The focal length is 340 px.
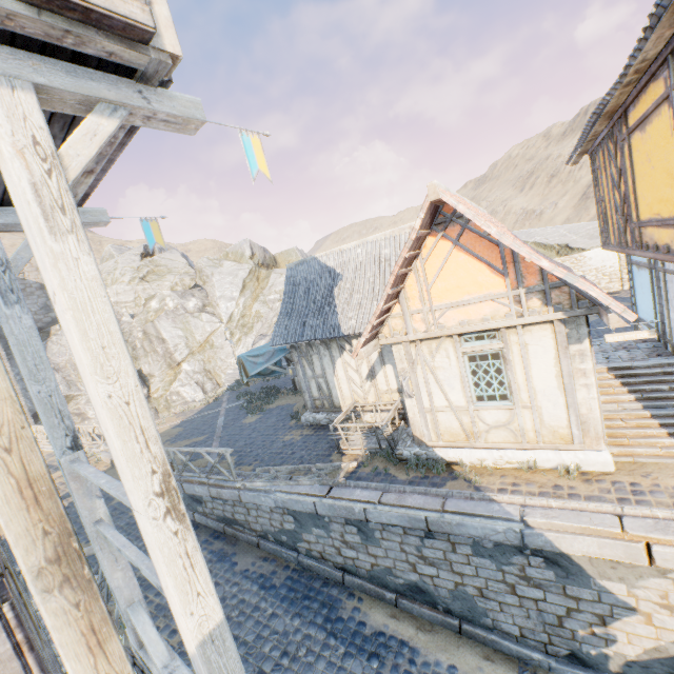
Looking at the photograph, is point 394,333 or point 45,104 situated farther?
point 394,333

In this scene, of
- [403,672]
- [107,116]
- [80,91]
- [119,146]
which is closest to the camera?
[80,91]

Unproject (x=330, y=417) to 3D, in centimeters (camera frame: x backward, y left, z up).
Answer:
(-1285, 26, -307)

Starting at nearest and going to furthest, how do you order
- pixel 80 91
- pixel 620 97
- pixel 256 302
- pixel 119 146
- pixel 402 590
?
pixel 80 91 → pixel 119 146 → pixel 620 97 → pixel 402 590 → pixel 256 302

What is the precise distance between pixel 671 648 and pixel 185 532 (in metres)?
8.10

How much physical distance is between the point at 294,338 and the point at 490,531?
27.8ft

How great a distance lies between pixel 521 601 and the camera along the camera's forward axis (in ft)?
21.5

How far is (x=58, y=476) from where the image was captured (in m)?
15.0

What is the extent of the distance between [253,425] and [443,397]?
31.3 feet

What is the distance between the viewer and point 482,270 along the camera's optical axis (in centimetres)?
699

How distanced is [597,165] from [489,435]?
8.19m

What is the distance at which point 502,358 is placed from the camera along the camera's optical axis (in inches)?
293

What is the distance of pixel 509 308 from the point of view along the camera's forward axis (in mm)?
6918

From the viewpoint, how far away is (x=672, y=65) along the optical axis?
453 cm

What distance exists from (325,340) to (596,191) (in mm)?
9736

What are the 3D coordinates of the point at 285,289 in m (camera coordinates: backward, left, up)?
(-14.27, 2.16, 2.03)

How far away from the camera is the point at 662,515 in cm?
558

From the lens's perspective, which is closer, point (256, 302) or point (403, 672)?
point (403, 672)

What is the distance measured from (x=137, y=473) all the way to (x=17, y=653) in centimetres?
103

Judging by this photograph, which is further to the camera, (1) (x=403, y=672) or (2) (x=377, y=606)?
(2) (x=377, y=606)

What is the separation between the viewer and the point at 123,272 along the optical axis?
3638 centimetres

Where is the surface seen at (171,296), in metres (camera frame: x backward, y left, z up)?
(-34.75, 17.10, 4.18)

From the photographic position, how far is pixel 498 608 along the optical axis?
6.85m
